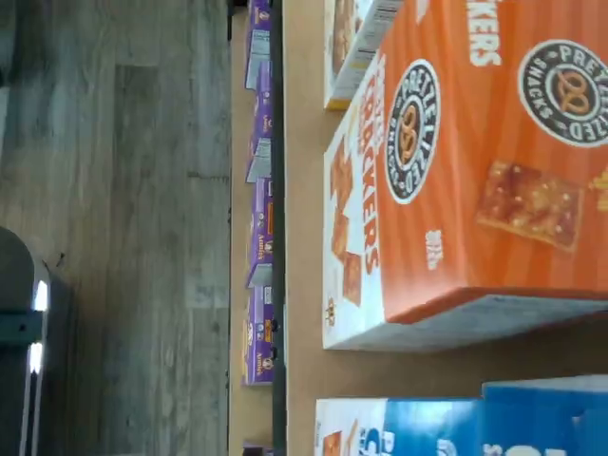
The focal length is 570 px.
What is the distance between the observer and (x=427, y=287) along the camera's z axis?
203 millimetres

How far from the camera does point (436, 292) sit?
19.5cm

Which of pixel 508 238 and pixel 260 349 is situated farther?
pixel 260 349

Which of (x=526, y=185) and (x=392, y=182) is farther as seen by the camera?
(x=392, y=182)

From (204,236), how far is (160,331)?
19.7 cm

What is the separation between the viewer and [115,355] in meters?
1.021

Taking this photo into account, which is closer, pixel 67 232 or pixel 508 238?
pixel 508 238

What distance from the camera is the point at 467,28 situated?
0.201 m

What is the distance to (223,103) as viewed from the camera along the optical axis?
1195mm

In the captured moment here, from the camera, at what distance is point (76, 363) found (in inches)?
39.58

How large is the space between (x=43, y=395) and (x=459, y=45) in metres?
0.990

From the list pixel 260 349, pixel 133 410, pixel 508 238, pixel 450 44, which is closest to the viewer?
pixel 508 238

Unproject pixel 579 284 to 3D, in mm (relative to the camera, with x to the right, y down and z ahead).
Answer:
(83, 14, 178)

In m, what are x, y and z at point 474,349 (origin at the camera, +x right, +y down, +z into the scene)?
(0.108, 0.074, 0.383)

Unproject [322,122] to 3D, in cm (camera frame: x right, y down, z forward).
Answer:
(0.8, -8.5, 41.8)

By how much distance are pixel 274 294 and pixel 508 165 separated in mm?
271

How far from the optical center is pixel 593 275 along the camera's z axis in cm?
18.0

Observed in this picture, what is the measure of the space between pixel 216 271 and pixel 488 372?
777 mm

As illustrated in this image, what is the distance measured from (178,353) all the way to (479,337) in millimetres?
838

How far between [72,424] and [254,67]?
0.701 meters

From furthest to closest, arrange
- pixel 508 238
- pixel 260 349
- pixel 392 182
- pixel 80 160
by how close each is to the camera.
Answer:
1. pixel 80 160
2. pixel 260 349
3. pixel 392 182
4. pixel 508 238

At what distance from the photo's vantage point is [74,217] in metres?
1.073

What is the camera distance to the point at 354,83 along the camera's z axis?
1.260ft
